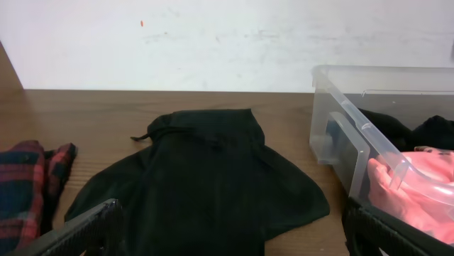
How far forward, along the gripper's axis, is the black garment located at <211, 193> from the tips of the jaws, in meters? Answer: 0.150 meters
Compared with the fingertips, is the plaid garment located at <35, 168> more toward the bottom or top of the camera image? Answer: Top
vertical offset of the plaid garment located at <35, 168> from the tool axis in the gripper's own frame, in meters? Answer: Down: 0.095 meters
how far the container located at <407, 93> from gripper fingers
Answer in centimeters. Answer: 41.8 centimeters
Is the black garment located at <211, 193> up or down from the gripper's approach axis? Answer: Down
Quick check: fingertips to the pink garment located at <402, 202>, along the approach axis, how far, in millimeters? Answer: 78 millimeters
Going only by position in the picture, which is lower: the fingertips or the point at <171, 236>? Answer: The point at <171, 236>
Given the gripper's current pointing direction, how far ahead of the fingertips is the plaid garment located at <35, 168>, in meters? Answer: 0.160 meters
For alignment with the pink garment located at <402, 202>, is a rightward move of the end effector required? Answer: Yes
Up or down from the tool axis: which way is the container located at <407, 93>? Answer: Down
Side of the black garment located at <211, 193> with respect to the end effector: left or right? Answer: Left
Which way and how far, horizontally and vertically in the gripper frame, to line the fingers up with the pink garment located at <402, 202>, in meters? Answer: Right: 0.151 meters / down: 0.071 meters
